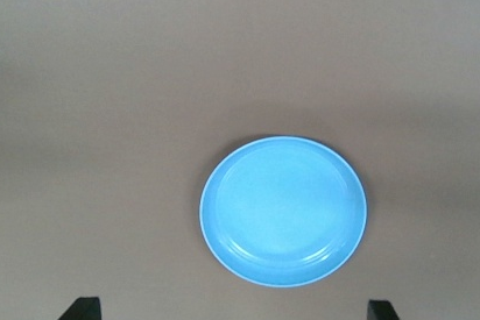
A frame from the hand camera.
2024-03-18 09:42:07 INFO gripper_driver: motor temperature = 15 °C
Question: What's the straight-line gap from fingertip to the plate at (283, 210)? Measure in centimetres. Leave out the unit.
Answer: 39

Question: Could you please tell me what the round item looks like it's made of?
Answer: It appears to be made of smooth, glossy plastic.

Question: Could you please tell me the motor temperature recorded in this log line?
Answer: 15 °C

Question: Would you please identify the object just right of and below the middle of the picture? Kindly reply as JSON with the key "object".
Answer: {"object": "plate"}

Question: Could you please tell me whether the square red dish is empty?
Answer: The dish in view is actually round and blue rather than square and red, and it is empty.

